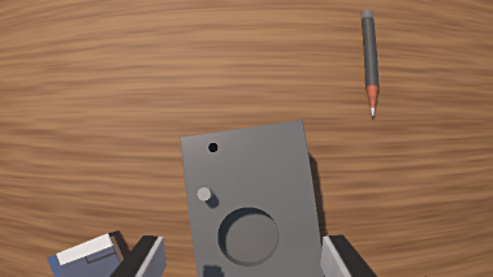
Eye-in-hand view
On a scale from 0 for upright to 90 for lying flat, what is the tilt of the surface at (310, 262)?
90°.
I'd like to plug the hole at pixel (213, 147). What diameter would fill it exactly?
0.006 m.
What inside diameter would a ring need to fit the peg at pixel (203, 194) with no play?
0.007 m.
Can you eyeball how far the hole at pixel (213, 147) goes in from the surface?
0.010 m.
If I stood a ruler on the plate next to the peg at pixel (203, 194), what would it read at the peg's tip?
0.011 m.
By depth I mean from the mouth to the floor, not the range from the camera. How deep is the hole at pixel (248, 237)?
0.011 m.
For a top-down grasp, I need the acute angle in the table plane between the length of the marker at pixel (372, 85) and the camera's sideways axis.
85°.
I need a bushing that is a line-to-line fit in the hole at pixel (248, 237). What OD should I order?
0.035 m.
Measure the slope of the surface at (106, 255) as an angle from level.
0°.
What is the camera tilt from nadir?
9°.
